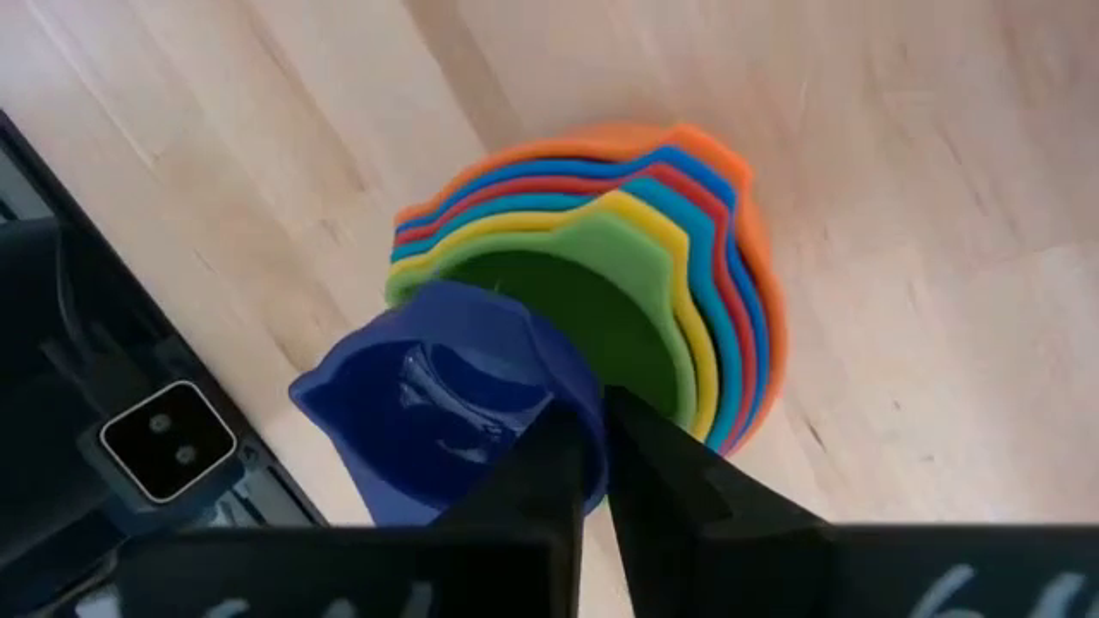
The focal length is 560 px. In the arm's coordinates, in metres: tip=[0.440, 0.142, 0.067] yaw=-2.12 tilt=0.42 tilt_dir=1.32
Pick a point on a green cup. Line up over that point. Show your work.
Green cup: pixel (591, 318)
Where the gripper would land: (666, 280)
Error right in the image ≈ -0.002 m
Error up in the image ≈ 0.017 m (measured parallel to the ground, though from here the point appears below the landing spot)
Image right, in the arm's axes = (cos(yaw), sin(yaw)) = (cos(-2.12), sin(-2.12)) = (-0.522, -0.853)
Image up, in the arm's axes = (-sin(yaw), cos(yaw)) = (0.853, -0.522)
Move = error right × image right + error up × image up = -0.002 × (-0.522, -0.853) + 0.017 × (0.853, -0.522) = (0.016, -0.007) m
Goal = tip + move = (0.440, 0.142) + (0.016, -0.007) = (0.456, 0.135) m
Distance to move = √(0.016² + (-0.007)²) = 0.017 m
Already lined up (within 0.02 m)? 0.017 < 0.02, so yes
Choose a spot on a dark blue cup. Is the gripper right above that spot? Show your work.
Dark blue cup: pixel (450, 399)
Where the gripper would land: (666, 280)
Error right in the image ≈ -0.029 m
Error up in the image ≈ -0.002 m
Image right, in the arm's axes = (cos(yaw), sin(yaw)) = (cos(-2.12), sin(-2.12)) = (-0.522, -0.853)
Image up, in the arm's axes = (-sin(yaw), cos(yaw)) = (0.853, -0.522)
Move = error right × image right + error up × image up = -0.029 × (-0.522, -0.853) + (-0.002) × (0.853, -0.522) = (0.013, 0.026) m
Goal = tip + move = (0.440, 0.142) + (0.013, 0.026) = (0.453, 0.168) m
Distance to move = √(0.013² + 0.026²) = 0.029 m
Lined up (within 0.02 m)? 0.029 ≥ 0.02, so no
